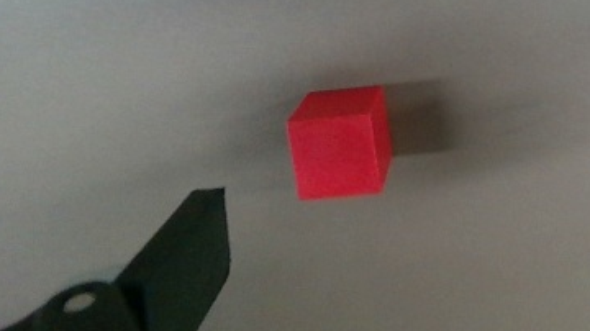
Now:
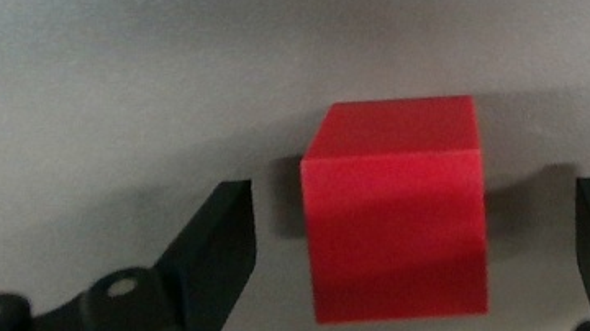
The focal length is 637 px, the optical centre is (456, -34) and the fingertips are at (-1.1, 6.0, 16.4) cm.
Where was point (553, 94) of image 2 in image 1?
[430, 82]
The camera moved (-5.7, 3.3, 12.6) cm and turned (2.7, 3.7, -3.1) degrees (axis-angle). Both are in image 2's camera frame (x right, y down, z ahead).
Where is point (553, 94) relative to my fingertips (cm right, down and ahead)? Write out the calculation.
Match in image 1: (430, 82)
Lens distortion: small
Without the rotation = (430, 82) rotated by (-2.7, -3.7, 3.1) degrees = (381, 111)
Disparity in x = 381 - 553 = -172 px
Pixels from centre = 381 - 456 = -75 px
Depth = (focal length * move right - pixels from centre * move ahead) / disparity = (637 * (-5.7) - (-75) * 12.6) / (-172) = (-3630.9 - (-945)) / (-172) = -2685.9 / (-172) = 15.6 cm
Right of the camera = (x - centre x) * depth / focal length = (553 - 456) * 15.6 / 637 = 2.4 cm
Down from the camera = (y - centre y) * depth / focal length = (94 - (-34)) * 15.6 / 637 = 3.1 cm
From the fingertips = (right, down, depth) - fingertips = (2.4, 3.1, 15.6) - (-1.1, 6.0, 16.4) = (3.5, -2.9, -0.8) cm
Would the fingertips close on that exact spot? no
